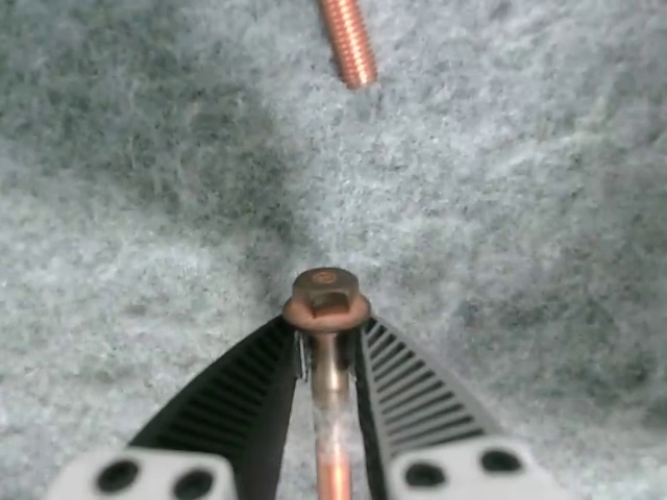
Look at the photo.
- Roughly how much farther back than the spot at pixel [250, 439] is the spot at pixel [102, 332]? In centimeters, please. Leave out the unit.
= 7
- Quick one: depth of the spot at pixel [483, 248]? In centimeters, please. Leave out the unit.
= 14
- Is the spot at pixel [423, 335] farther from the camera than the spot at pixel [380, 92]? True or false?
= true
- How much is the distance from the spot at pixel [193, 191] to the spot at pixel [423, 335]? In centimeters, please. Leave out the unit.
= 8
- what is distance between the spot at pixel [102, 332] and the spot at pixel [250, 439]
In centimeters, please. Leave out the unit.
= 9
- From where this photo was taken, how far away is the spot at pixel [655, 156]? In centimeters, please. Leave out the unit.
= 13
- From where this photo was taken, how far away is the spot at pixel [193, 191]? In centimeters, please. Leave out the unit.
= 14
